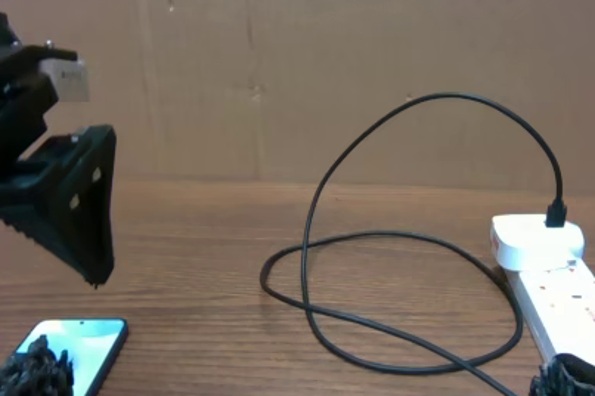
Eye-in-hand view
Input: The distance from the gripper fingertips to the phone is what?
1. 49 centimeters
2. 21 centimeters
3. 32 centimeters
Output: 3
